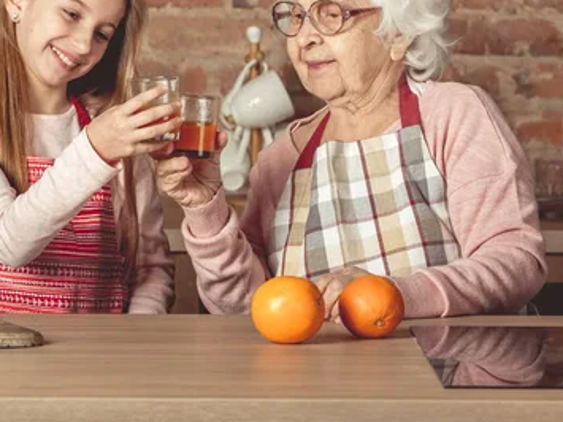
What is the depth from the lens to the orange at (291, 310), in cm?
274.6
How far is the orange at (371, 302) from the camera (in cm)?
278.1
